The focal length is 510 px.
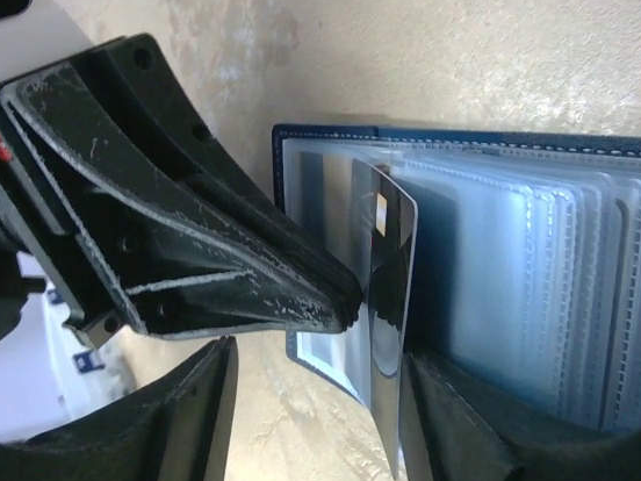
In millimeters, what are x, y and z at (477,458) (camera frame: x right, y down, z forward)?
(22, 31, 72)

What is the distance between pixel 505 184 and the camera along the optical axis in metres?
0.108

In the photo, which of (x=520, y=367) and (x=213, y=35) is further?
(x=213, y=35)

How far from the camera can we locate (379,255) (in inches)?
5.96

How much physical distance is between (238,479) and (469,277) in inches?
9.97

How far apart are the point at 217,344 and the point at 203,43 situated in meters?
0.181

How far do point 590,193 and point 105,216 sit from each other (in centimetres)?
14.5

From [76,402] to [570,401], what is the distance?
0.534m

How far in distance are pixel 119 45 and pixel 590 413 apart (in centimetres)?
16.8

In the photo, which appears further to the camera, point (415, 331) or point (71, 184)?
point (71, 184)

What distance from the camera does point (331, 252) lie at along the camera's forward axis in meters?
0.187

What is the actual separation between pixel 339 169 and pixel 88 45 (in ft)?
0.313

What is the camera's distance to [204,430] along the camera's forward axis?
0.104m

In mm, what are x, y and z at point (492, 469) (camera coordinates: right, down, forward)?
(22, 29, 65)

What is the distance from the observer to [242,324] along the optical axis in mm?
175

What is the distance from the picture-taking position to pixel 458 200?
120 millimetres

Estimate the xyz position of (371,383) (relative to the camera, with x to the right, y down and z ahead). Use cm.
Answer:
(1.7, 4.9, 17.5)

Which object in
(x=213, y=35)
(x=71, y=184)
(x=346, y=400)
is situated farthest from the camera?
(x=213, y=35)

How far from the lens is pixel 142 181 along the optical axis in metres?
0.153

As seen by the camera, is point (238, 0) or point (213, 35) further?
point (213, 35)

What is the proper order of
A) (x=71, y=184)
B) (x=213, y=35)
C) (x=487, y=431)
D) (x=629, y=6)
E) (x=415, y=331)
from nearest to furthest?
(x=487, y=431) → (x=629, y=6) → (x=415, y=331) → (x=71, y=184) → (x=213, y=35)

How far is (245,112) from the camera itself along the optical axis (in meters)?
0.234

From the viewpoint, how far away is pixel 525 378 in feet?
0.356
